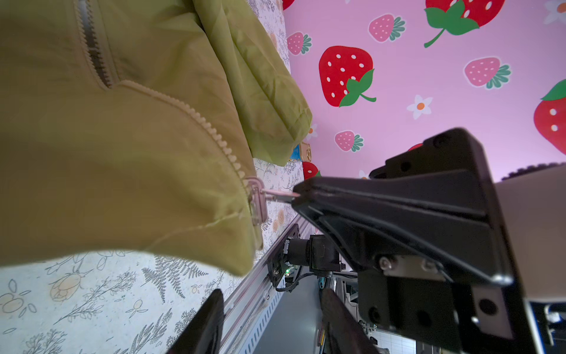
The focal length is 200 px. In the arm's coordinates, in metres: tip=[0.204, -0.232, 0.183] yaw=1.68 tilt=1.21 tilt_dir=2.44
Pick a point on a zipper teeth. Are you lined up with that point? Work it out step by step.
Zipper teeth: pixel (91, 48)
Spot straight below the gripper: (93, 272)
Error right in the picture ≈ -0.042 m
Error up in the picture ≈ 0.164 m
Picture right, in the arm's axes = (cos(yaw), sin(yaw)) = (cos(1.68), sin(1.68)) = (-0.109, 0.994)
Picture up, in the arm's axes = (-sin(yaw), cos(yaw)) = (-0.994, -0.109)
Move = error right × picture right + error up × picture up = -0.042 × (-0.109, 0.994) + 0.164 × (-0.994, -0.109) = (-0.158, -0.060) m
Goal = tip + move = (0.204, -0.232) + (-0.158, -0.060) = (0.046, -0.292) m
Length of the move = √((-0.158)² + (-0.060)²) = 0.169 m
Lined up (within 0.02 m)? 0.169 ≥ 0.02, so no
